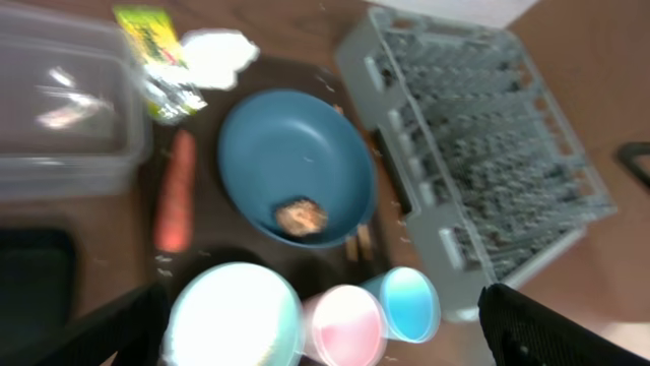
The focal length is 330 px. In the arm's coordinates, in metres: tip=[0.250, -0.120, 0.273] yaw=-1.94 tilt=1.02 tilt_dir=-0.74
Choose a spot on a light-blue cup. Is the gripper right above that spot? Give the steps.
Light-blue cup: pixel (402, 289)
Where the gripper would land: (183, 329)
Offset right in the image ≈ 0.228 m
Offset up in the image ≈ 0.048 m
Image right, in the arm's axes = (cos(yaw), sin(yaw)) = (cos(-1.94), sin(-1.94)) = (-0.361, -0.933)
Image up, in the arm's axes = (-sin(yaw), cos(yaw)) = (0.933, -0.361)
Move = offset right * image right + offset up * image up = 0.228 * (-0.361, -0.933) + 0.048 * (0.933, -0.361) = (-0.038, -0.230) m
Target = tip + move = (0.250, -0.120) + (-0.038, -0.230) = (0.212, -0.350) m
Distance to move = sqrt((-0.038)^2 + (-0.230)^2) = 0.233 m
Lined up (within 0.02 m)? 0.233 >= 0.02, so no
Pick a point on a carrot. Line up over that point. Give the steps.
Carrot: pixel (173, 230)
Where the gripper would land: (183, 329)
Offset right in the image ≈ -0.025 m
Offset up in the image ≈ 0.087 m
Image right, in the arm's axes = (cos(yaw), sin(yaw)) = (cos(-1.94), sin(-1.94)) = (-0.361, -0.933)
Image up, in the arm's axes = (-sin(yaw), cos(yaw)) = (0.933, -0.361)
Move = offset right * image right + offset up * image up = -0.025 * (-0.361, -0.933) + 0.087 * (0.933, -0.361) = (0.090, -0.008) m
Target = tip + move = (0.250, -0.120) + (0.090, -0.008) = (0.340, -0.128) m
Distance to move = sqrt(0.090^2 + (-0.008)^2) = 0.090 m
Lined up before the move (within 0.02 m)? 0.090 >= 0.02, so no
